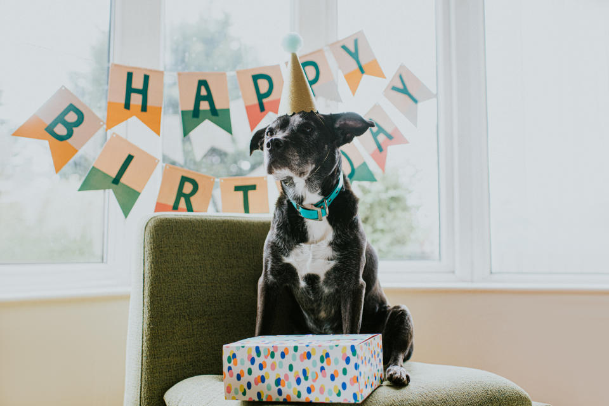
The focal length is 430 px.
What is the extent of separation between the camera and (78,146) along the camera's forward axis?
1.55 m

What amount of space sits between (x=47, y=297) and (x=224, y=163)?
85 centimetres

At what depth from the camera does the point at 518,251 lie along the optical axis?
6.34 ft

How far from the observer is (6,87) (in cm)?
161

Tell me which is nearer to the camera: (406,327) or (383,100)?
(406,327)

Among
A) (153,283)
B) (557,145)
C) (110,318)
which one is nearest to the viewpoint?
(153,283)

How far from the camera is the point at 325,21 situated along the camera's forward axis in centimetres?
200

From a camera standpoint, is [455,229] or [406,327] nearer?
[406,327]

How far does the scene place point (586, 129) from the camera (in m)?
1.91

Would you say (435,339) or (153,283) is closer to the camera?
(153,283)

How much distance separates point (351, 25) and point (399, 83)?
43 cm

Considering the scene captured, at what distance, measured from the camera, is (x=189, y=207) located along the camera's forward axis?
168cm

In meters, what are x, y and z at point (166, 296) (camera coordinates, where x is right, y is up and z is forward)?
(-0.36, -0.25, 1.13)

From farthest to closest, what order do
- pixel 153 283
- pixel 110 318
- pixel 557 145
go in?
pixel 557 145
pixel 110 318
pixel 153 283

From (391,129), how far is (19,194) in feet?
4.90

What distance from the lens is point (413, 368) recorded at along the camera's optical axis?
1.14 metres

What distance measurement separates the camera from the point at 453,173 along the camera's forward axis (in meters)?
2.01

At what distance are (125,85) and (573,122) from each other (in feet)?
6.21

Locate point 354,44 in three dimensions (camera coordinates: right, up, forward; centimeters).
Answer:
(21, 67, 182)

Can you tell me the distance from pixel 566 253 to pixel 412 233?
659 mm

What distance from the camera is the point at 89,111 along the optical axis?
1.58 metres

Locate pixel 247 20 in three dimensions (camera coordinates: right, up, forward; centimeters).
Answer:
(-26, 85, 200)

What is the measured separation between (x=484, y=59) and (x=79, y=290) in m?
1.96
